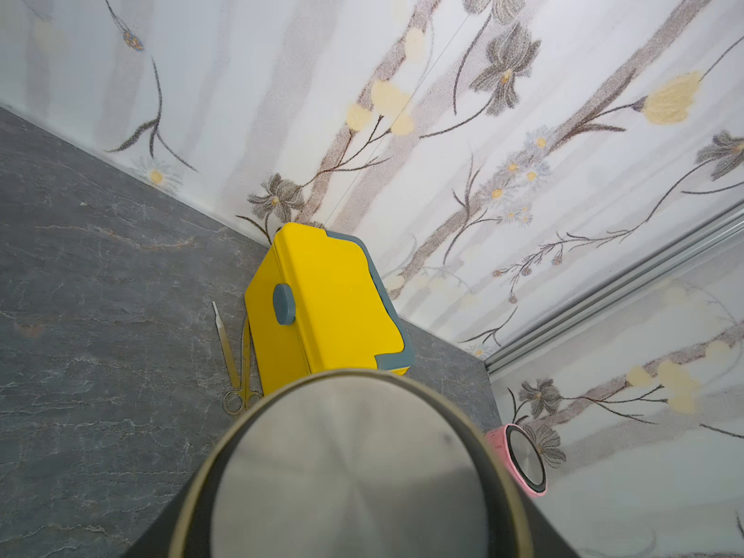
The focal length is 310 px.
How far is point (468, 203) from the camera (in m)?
0.570
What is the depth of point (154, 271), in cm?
40.8
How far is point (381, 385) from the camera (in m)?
0.088
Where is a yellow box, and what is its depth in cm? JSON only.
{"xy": [324, 320], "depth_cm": 34.3}
